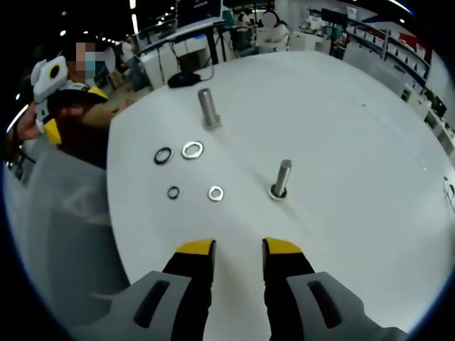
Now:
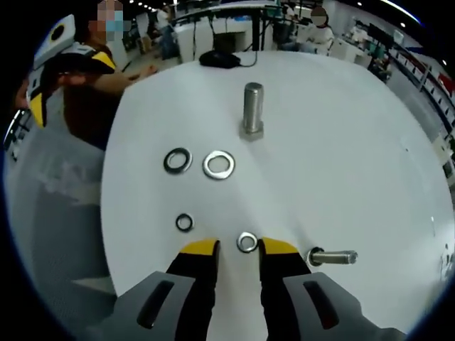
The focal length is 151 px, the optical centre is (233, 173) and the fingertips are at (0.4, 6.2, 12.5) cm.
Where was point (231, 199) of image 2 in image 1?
[204, 169]
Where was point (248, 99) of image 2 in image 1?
[202, 101]
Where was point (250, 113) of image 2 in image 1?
[206, 110]
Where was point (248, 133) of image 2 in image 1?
[210, 125]
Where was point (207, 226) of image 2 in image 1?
[189, 191]
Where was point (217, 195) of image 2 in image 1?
[194, 168]
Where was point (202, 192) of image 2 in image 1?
[183, 169]
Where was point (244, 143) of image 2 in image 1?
[209, 132]
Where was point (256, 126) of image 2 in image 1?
[214, 118]
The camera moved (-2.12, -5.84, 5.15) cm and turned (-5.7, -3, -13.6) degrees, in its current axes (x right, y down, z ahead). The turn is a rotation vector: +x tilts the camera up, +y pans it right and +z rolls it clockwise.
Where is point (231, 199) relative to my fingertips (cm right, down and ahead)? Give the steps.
Match in image 1: (204, 169)
Lens distortion: small
Without the rotation = (204, 169) rotated by (5.7, 3, 13.6) degrees = (215, 148)
Shift in y = 148 − 199 = -51 px
Pixels from centre = 148 − 173 = -25 px
Depth = (focal length × move down − pixels from centre × move ahead) / shift = (151 × (-5.84) − (-25) × 5.15) / (-51) = (-881.84 − (-128.75)) / (-51) = -753.09 / (-51) = 14.8 cm
Right of the camera = (x − centre x) × depth / focal length = (231 − 233) × 14.8 / 151 = -0.2 cm
Down from the camera = (y − centre y) × depth / focal length = (199 − 173) × 14.8 / 151 = 2.5 cm
Offset = (right, down, depth) − fingertips = (-0.2, 2.5, 14.8) − (0.4, 6.2, 12.5) = (-0.6, -3.7, 2.3) cm
Is that point where the fingertips would close? no
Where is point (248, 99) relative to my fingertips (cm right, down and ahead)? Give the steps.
Match in image 1: (202, 101)
Lens distortion: too large to triangulate
Estimated depth ≈ 13.4 cm
Right of the camera ≈ 1.5 cm
Down from the camera ≈ -7.2 cm
Offset = (right, down, depth) − fingertips = (1.5, -7.2, 13.4) − (0.4, 6.2, 12.5) = (1.1, -13.4, 0.9) cm
Is that point where the fingertips would close? no
